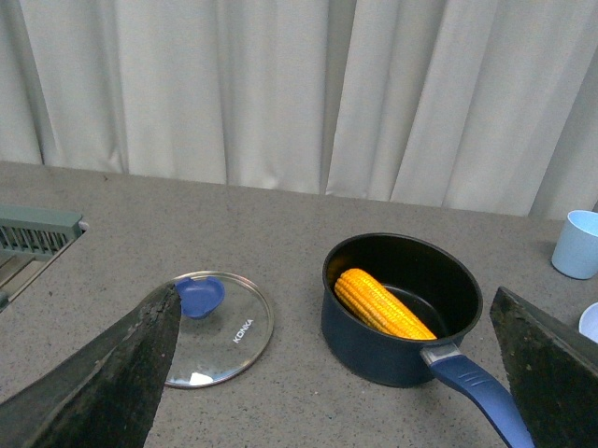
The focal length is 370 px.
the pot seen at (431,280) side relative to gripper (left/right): right
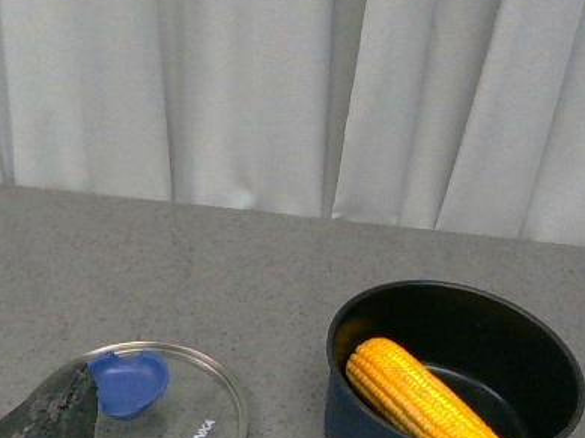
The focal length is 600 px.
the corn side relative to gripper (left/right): right
